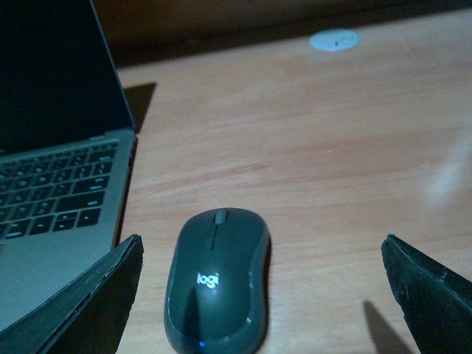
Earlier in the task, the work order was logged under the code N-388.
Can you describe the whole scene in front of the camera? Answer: A dark computer mouse with a light logo sits on a wooden surface, with part of an open laptop to its left. Dark gripper fingers reach in from the lower left and right edges. A small pale round spot is near the far edge of the surface.
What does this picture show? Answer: It shows a wooden tabletop with a dark computer mouse beside a partly visible open laptop, seen between two dark gripper fingers.
Operator question: is the mouse at column 216, row 276 on the right of the gripper? Format: JSON Answer: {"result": false}
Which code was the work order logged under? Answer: The work order was logged under N-388.
From the hand camera, give the mouse at column 216, row 276's vertical offset from the gripper centerline. Answer in cm. Format: JSON Positive means up. Answer: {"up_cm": -6.0}
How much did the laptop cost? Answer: The photo can't tell that.
